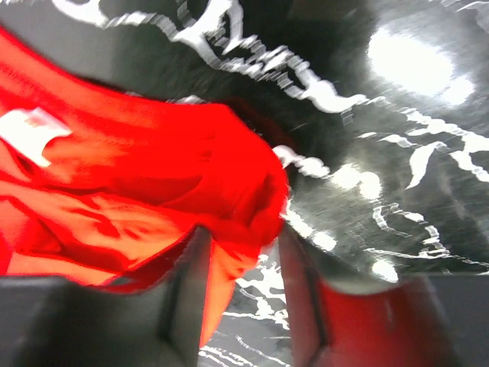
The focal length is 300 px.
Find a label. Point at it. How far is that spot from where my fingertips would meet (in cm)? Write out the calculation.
Where the fingertips would meet: at (244, 225), depth ≈ 14.9 cm
Label: at (27, 130), depth ≈ 13.9 cm
Ahead = object depth - fingertip depth = 13.9 - 14.9 = -1.0 cm
Right of the fingertips ≈ -10.1 cm
Down from the fingertips ≈ -4.6 cm
Total distance = √(ahead² + right² + down²) = √((-1.0)² + (-10.1)² + (-4.6)²) = 11.1 cm
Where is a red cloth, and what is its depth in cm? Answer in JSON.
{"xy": [145, 170], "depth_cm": 15.7}
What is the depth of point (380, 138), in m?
0.128
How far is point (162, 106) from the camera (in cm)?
13.7
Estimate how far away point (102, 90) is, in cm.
13.9
